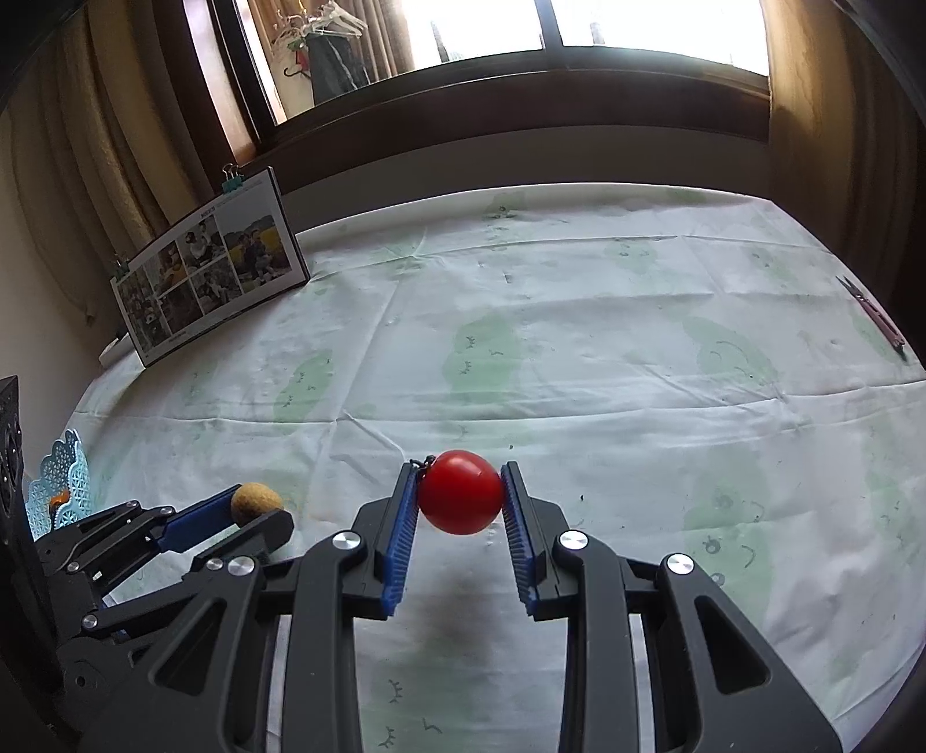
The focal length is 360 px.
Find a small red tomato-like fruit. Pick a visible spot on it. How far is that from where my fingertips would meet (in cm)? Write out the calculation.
Where the fingertips would meet: at (462, 480), depth ≈ 12.9 cm
Small red tomato-like fruit: at (461, 492), depth ≈ 10.9 cm
Ahead = object depth − fingertip depth = 10.9 − 12.9 = -2.0 cm
Right of the fingertips ≈ -0.1 cm
Down from the fingertips ≈ -0.1 cm
Straight-line distance = √(ahead² + right² + down²) = √((-2.0)² + (-0.1)² + (-0.1)²) = 2.0 cm
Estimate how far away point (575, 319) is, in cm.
21.5
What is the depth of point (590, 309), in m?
0.219
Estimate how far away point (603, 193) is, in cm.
33.2
